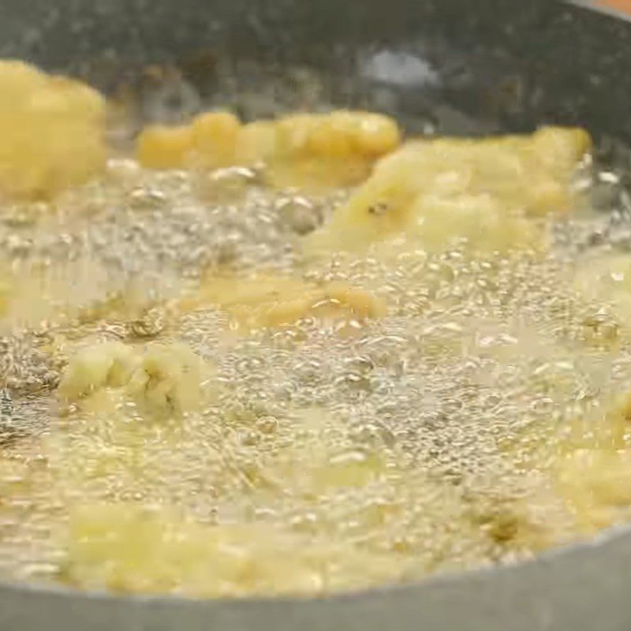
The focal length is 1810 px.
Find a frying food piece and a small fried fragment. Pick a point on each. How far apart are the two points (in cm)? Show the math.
Frying food piece: at (204, 556), depth ≈ 37.8 cm
Small fried fragment: at (461, 194), depth ≈ 53.1 cm
Gap in the image plane ≈ 10.8 cm
Depth gap = 53.1 - 37.8 = 15.3 cm
Straight-line distance = sqrt(gap in the image plane^2 + depth gap^2) = sqrt(10.8^2 + 15.3^2) = 18.7 cm
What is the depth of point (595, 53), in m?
0.549
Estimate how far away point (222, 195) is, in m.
0.561
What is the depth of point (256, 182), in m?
0.564
